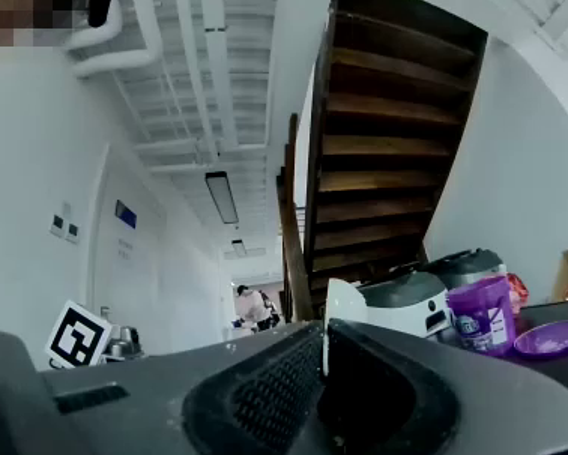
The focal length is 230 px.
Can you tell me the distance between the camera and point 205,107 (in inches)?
53.84

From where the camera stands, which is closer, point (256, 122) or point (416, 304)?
point (416, 304)

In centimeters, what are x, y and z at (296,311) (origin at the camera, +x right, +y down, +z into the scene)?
(9.9, 74.5, 195.8)

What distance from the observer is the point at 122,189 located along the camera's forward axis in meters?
1.520

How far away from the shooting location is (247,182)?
2.865 meters

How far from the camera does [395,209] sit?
1818mm

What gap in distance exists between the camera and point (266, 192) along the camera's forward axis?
3.177 m

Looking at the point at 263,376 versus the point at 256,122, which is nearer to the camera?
the point at 263,376

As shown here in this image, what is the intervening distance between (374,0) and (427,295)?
1621mm

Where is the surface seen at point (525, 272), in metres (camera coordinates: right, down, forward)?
(1.643, 0.360, 1.032)

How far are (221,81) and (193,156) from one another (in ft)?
2.903

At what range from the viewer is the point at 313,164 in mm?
1453

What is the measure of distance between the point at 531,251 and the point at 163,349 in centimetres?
298.3

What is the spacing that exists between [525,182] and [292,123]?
1.763 m

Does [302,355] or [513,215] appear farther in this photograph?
[513,215]

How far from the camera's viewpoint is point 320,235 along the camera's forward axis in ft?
6.283

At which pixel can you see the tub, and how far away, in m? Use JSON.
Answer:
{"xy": [480, 313], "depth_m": 0.371}

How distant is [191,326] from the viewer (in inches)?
104.82
